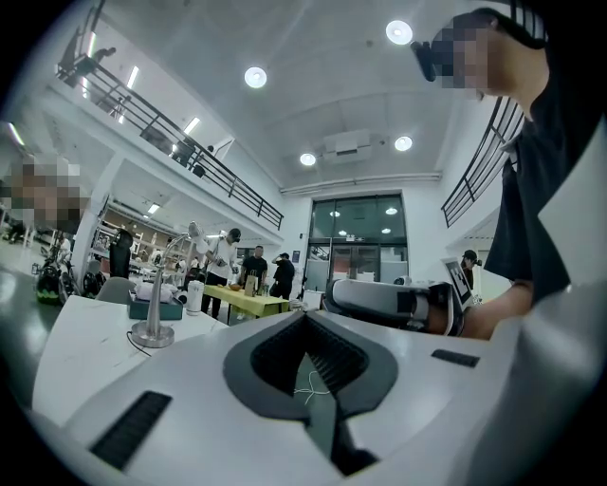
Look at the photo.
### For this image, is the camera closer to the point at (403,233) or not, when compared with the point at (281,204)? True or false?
True.

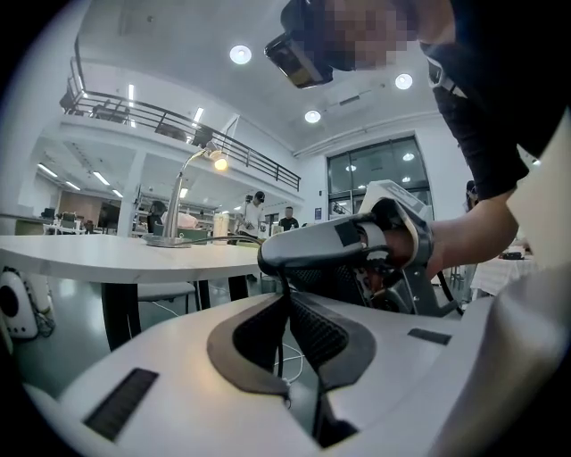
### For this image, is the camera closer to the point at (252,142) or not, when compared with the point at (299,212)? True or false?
True.

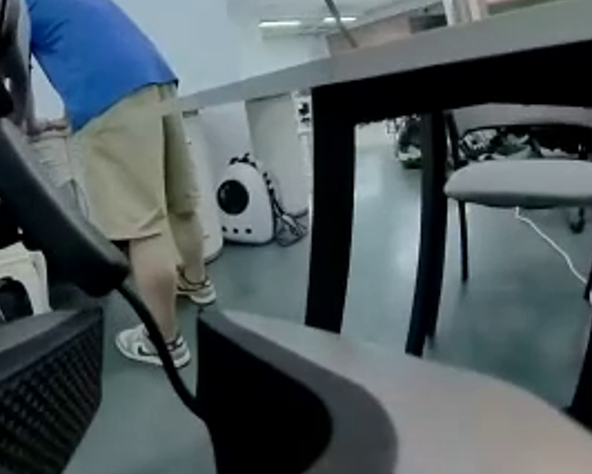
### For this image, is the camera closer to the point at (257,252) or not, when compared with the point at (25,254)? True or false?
False.

